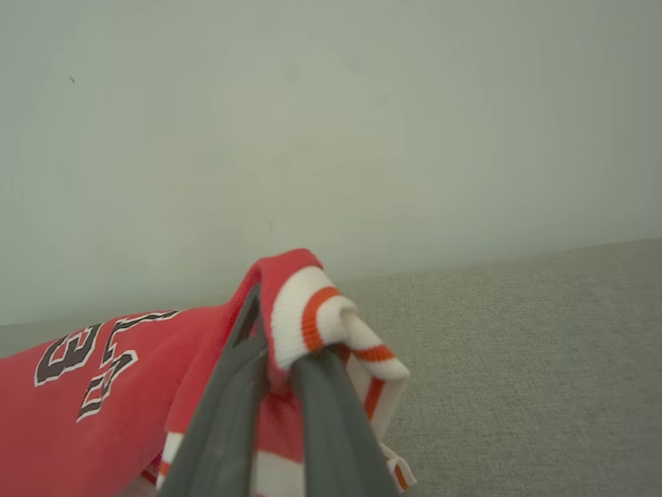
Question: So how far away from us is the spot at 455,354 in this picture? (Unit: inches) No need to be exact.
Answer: 10 inches

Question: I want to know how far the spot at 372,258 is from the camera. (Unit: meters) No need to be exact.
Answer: 0.53 meters

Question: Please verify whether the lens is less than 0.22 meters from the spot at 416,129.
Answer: No

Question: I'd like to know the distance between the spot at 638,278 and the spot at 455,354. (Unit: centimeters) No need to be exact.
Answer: 18 centimeters

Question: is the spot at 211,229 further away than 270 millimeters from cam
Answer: Yes

